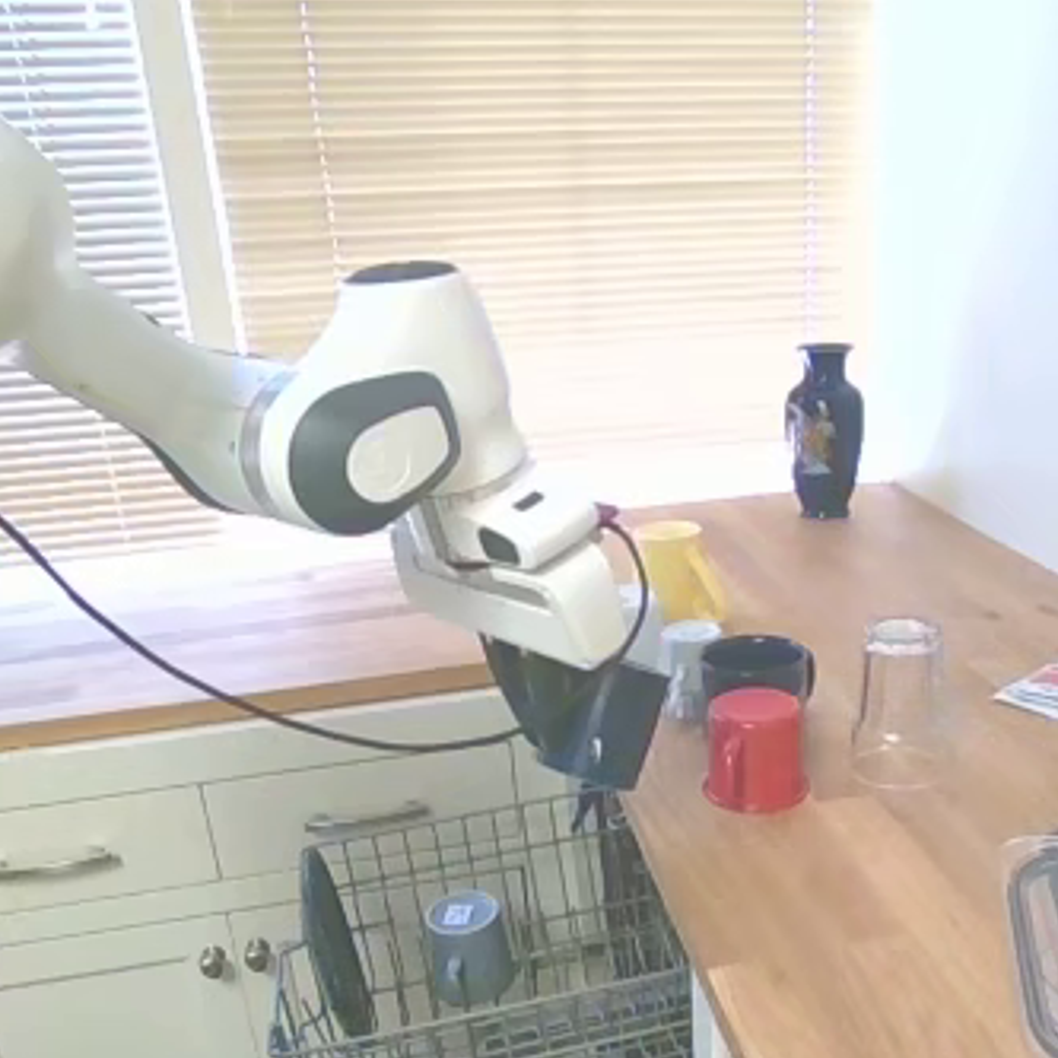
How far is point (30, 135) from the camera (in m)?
0.537
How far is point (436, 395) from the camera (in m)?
0.710
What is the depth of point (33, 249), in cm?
53.5
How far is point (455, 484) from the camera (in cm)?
76.5
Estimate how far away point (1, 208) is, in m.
0.518
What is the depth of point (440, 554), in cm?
79.9
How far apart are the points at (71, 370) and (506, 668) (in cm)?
34.0
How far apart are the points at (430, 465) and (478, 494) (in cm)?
6.0
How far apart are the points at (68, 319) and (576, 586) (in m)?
0.315
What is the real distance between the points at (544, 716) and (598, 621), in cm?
12.9
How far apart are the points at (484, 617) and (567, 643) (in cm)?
8.5
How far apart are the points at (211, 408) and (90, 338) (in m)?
0.074
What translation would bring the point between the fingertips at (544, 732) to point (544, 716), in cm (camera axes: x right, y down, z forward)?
0.2, -1.2, -2.8
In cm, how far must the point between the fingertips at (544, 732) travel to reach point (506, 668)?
6.3
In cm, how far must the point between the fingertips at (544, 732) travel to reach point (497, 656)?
7.3
